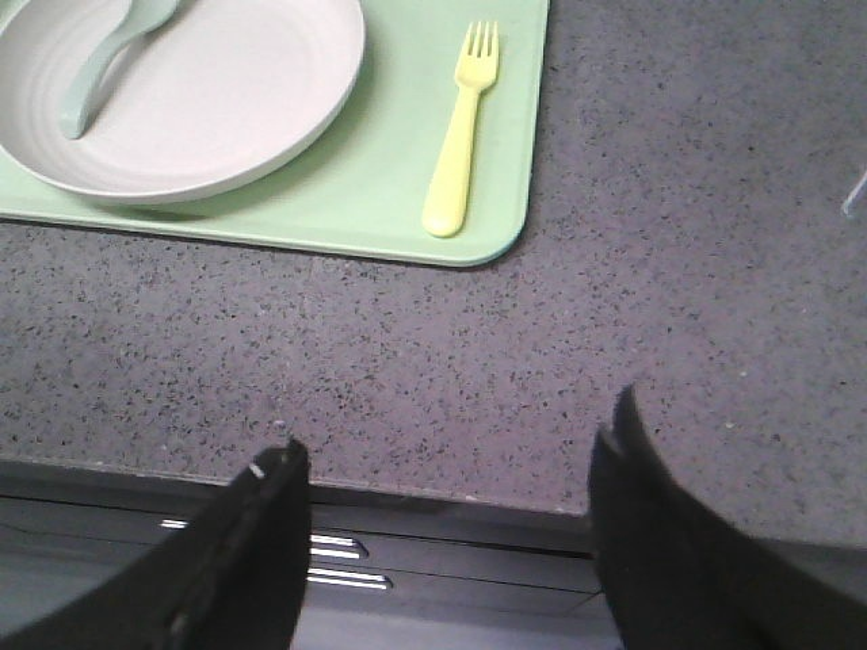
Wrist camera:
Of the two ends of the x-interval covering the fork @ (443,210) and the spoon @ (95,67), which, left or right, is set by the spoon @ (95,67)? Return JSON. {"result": "left"}
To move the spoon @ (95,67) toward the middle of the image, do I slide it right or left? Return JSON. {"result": "right"}
